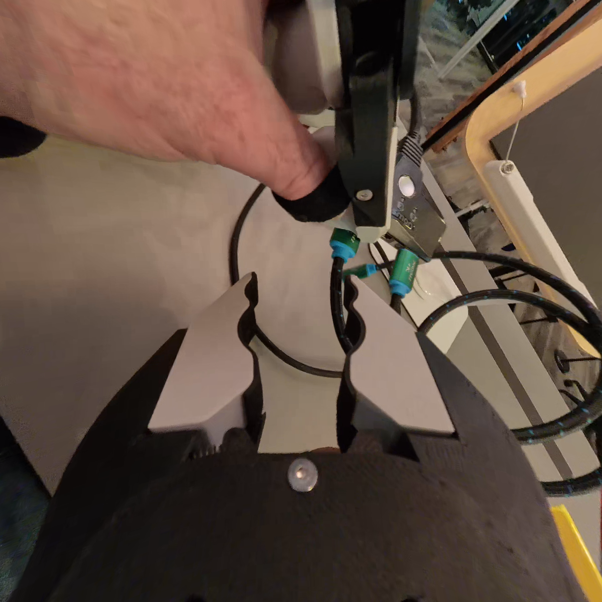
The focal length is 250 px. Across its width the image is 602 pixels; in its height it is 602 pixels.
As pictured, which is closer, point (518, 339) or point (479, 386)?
point (479, 386)

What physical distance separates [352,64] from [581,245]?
36.3 centimetres

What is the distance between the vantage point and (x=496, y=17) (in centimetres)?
262.3

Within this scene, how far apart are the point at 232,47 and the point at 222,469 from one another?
99 mm

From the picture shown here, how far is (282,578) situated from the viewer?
38mm

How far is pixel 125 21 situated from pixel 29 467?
0.901 feet

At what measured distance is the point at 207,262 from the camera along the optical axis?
0.26 m

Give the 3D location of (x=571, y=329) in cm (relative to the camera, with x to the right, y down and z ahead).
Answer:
(29.0, 3.0, 27.1)

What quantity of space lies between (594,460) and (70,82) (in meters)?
1.01

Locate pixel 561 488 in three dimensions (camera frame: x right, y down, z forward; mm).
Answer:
(122, 88, 118)

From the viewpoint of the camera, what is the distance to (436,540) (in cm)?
4.2

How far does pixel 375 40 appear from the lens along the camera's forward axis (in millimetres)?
60

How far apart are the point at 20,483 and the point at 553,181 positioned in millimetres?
545

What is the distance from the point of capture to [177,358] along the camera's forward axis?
0.08 m

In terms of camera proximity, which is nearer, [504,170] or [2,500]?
[2,500]

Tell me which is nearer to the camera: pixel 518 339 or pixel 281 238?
pixel 281 238

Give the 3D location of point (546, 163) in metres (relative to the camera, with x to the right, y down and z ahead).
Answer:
(0.263, -0.147, 0.271)

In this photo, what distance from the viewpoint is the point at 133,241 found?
0.23 metres

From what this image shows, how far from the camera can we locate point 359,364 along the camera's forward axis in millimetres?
79

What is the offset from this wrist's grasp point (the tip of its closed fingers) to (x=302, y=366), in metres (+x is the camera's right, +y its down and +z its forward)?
(0.001, 0.083, 0.110)

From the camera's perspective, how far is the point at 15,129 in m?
0.09

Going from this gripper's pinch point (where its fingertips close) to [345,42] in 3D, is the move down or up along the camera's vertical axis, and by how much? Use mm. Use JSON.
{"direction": "up", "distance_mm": 46}

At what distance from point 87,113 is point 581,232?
417mm

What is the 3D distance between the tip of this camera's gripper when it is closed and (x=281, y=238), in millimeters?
177

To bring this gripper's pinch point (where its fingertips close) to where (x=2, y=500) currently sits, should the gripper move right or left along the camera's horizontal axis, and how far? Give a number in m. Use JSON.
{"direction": "left", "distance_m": 0.202}

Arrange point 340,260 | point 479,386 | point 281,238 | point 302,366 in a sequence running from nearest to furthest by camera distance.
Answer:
point 340,260, point 302,366, point 281,238, point 479,386

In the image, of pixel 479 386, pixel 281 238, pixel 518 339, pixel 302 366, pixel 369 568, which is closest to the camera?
pixel 369 568
